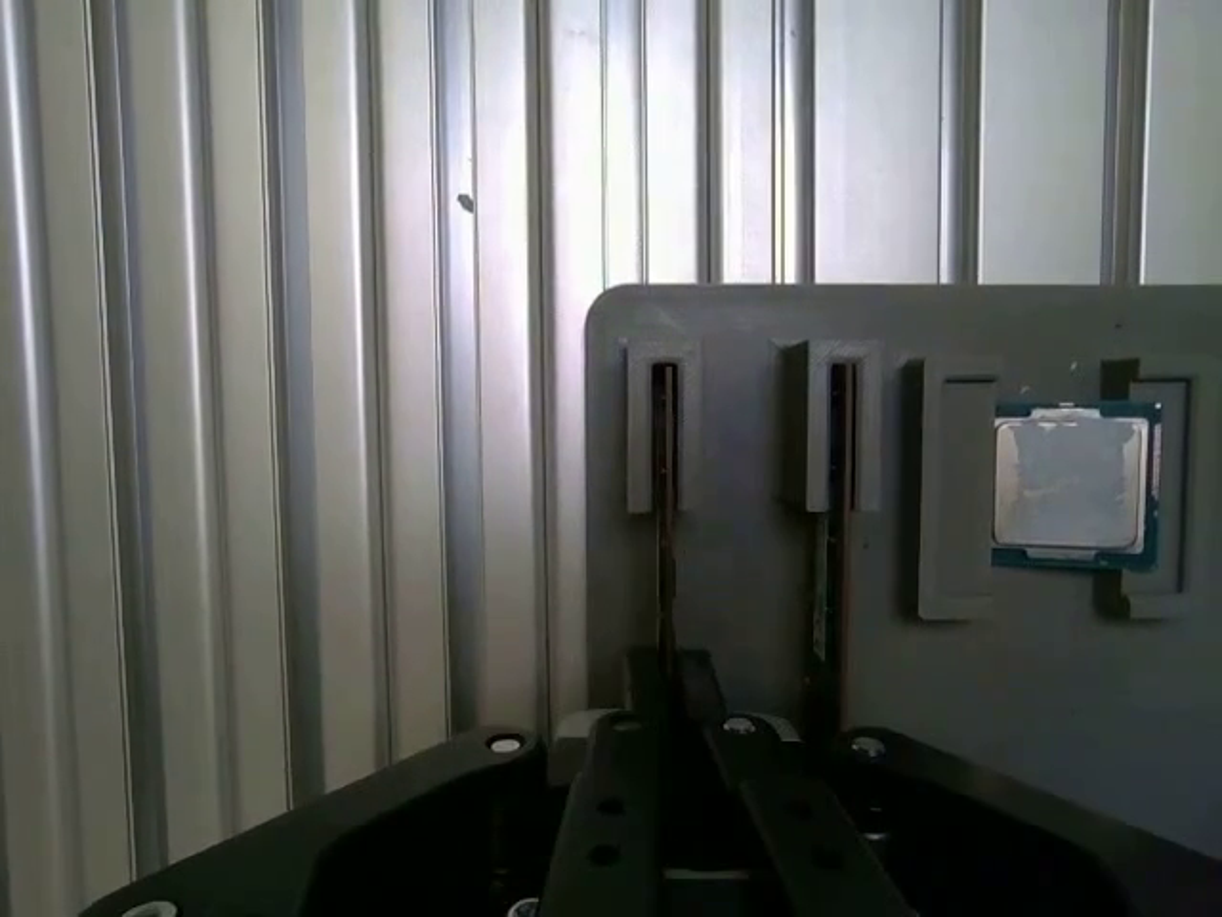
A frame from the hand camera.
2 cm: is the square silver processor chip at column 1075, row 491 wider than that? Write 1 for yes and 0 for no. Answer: 1
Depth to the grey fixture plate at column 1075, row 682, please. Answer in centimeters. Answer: 17.6 cm.
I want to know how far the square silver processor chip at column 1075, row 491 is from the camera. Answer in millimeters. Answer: 164 mm.
